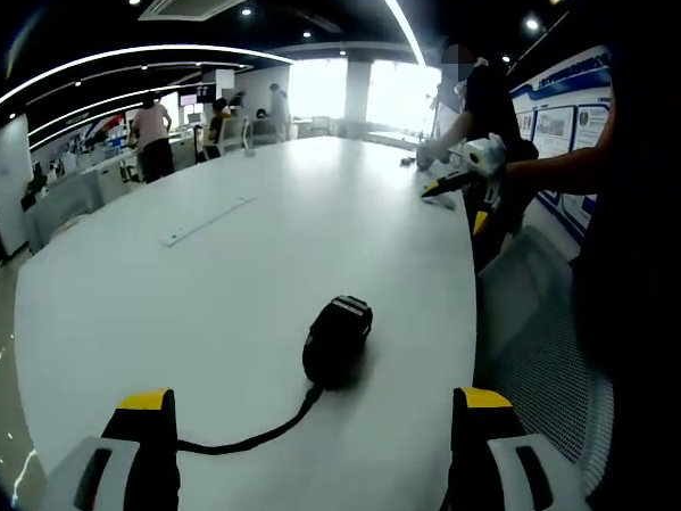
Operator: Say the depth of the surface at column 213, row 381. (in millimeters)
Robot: 211 millimeters
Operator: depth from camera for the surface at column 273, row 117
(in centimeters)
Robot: 355.5 centimeters
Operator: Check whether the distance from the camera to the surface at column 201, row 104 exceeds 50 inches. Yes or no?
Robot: Yes
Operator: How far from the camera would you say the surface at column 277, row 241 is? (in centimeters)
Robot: 45.4 centimeters
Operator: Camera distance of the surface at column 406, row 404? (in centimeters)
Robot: 21.8 centimeters
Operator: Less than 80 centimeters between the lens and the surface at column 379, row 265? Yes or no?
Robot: Yes
